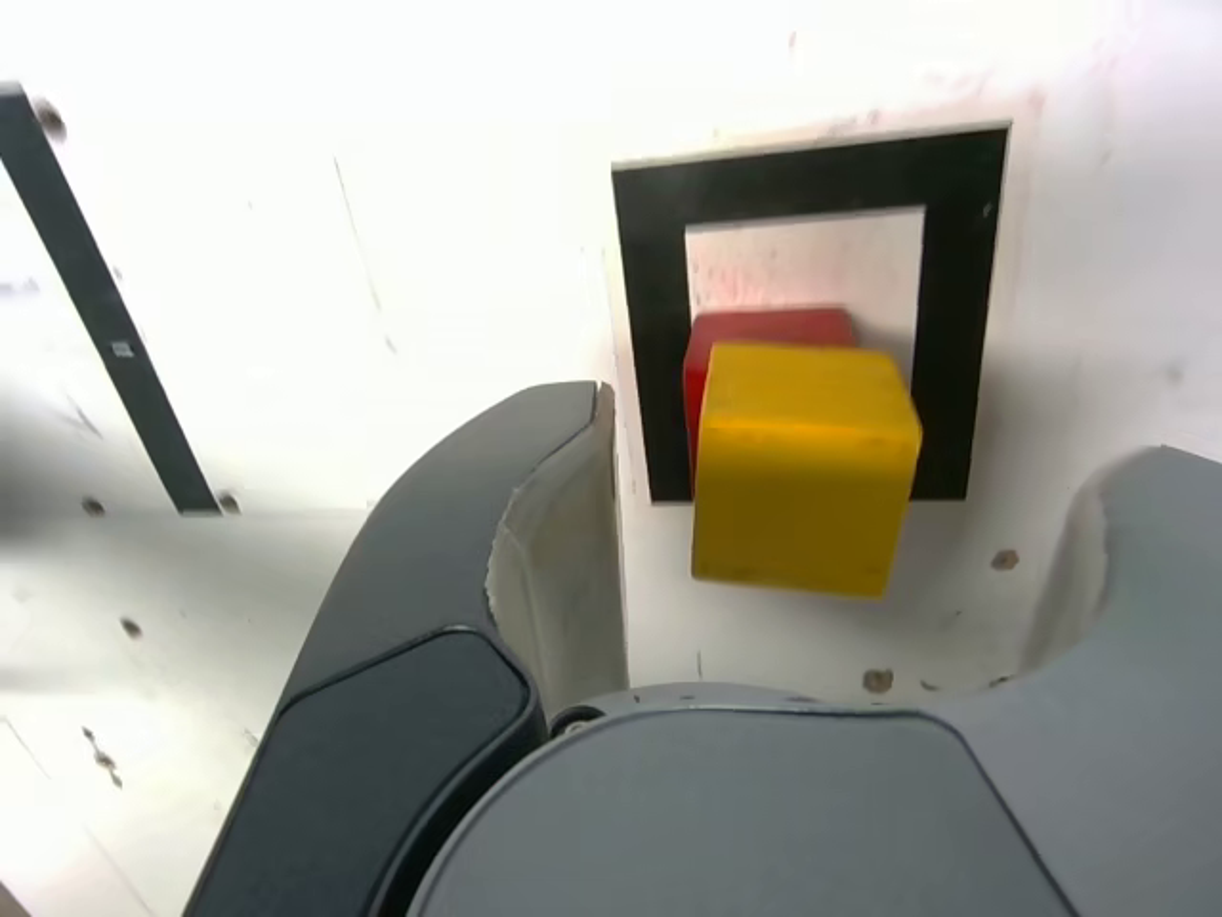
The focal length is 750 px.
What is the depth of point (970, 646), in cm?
25.4
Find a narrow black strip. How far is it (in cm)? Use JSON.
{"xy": [102, 304], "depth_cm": 24.9}
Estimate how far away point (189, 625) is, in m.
0.325
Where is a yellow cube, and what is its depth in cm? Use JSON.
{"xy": [800, 465], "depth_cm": 14.3}
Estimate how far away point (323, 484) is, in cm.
27.1
